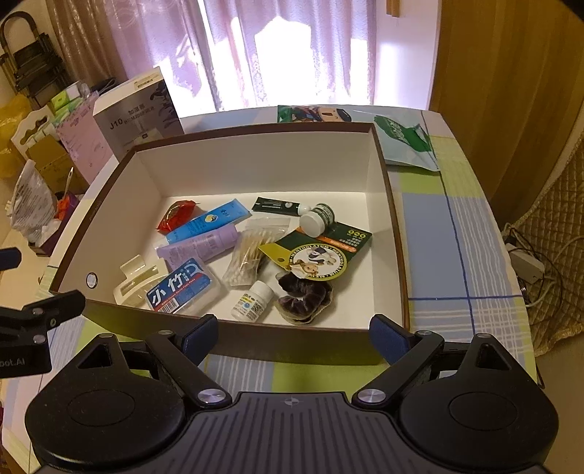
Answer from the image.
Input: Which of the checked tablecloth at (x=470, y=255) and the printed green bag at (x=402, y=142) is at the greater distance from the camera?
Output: The printed green bag
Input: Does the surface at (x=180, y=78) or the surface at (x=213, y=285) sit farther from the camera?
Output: The surface at (x=180, y=78)
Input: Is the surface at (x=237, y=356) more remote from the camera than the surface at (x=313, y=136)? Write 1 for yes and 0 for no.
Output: 0
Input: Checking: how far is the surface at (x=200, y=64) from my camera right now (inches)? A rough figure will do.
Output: 45 inches
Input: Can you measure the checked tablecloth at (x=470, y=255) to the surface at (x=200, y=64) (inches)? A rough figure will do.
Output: 59 inches
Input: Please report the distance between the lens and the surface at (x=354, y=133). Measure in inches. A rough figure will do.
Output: 12 inches
